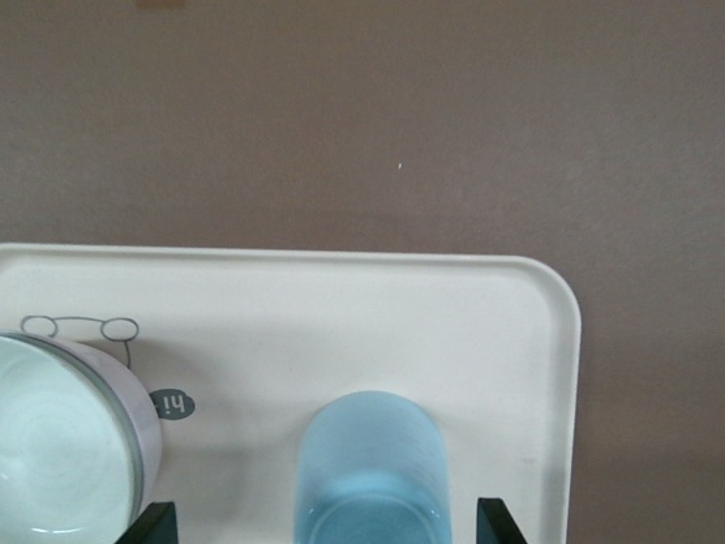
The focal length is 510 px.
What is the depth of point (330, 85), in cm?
24.1
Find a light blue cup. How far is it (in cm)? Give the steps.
Position in the image: (372, 502)
Opposite edges: (295, 506), (449, 506)
Size in the image = 449 - 295 = 154 px
True size: about 5.3 cm
Distance from the camera = focal length * true size / size in the image = 510 * 5.3 / 154 = 17.6 cm
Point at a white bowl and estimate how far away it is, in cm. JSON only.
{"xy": [33, 449], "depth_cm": 24.1}
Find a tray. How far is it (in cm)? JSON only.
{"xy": [330, 302], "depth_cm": 24.9}
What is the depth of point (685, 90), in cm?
24.1
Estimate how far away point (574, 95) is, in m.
0.241
